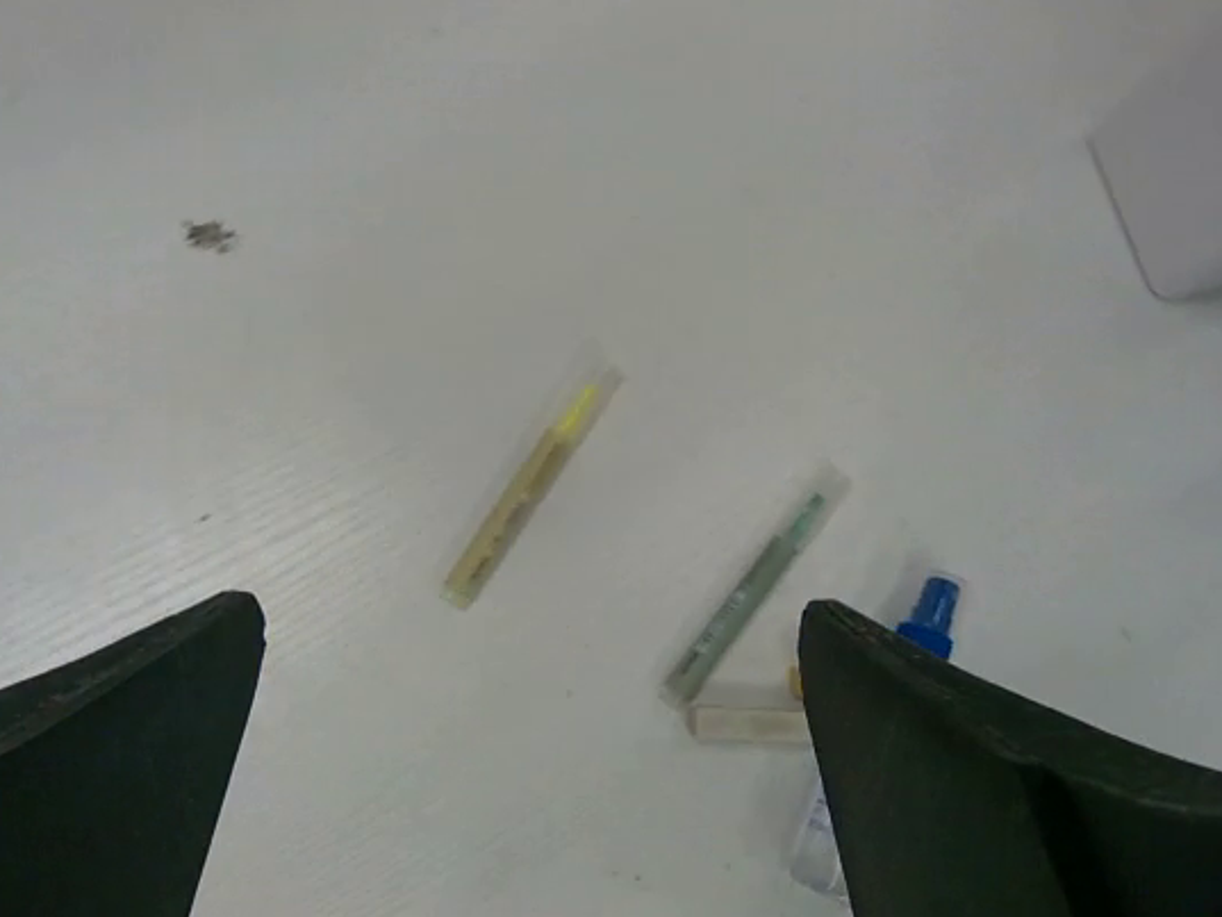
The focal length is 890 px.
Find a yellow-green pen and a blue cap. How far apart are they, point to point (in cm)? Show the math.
Yellow-green pen: at (529, 485), depth: about 35.7 cm
Blue cap: at (931, 617), depth: about 34.1 cm
Gap in the image plane: about 16.4 cm
Depth gap = 35.7 - 34.1 = 1.6 cm
Distance = sqrt(gap in the image plane^2 + depth gap^2) = sqrt(16.4^2 + 1.6^2) = 16.5 cm
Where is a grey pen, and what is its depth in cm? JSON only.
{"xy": [756, 585], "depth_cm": 35.6}
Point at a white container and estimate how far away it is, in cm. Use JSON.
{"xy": [1204, 180], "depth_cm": 36.2}
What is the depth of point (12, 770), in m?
0.083
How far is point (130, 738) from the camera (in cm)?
10.5
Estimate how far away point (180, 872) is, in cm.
12.0
